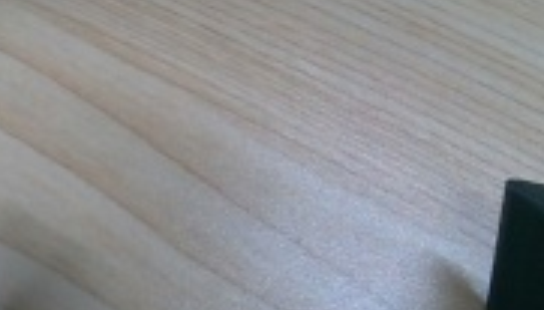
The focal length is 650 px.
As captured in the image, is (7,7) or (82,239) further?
(7,7)

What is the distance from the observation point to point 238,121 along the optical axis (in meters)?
0.120

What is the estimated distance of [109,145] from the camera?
0.114 m

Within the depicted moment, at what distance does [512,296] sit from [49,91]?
0.276 feet

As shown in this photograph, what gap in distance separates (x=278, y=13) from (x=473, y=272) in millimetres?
62

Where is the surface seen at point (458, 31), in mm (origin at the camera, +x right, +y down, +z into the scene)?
(37, -25, 137)

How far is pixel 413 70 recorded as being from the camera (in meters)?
0.131

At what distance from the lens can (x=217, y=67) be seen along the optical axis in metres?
0.126

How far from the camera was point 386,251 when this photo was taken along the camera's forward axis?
110 mm

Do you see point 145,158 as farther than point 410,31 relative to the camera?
No

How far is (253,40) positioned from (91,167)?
0.041 metres

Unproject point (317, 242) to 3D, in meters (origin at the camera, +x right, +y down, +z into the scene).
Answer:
(0.007, 0.014, 0.109)

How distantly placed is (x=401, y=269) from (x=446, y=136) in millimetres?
28

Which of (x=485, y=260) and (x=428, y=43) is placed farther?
(x=428, y=43)

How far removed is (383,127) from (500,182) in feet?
0.072

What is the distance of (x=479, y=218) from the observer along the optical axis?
0.116 meters

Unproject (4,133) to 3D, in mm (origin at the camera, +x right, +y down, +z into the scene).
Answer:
(-48, -4, 113)

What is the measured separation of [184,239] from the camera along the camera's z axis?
0.350 feet

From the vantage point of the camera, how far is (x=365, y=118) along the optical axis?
12.3cm

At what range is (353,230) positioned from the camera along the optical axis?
111 millimetres

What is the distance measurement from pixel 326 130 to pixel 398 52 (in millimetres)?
24
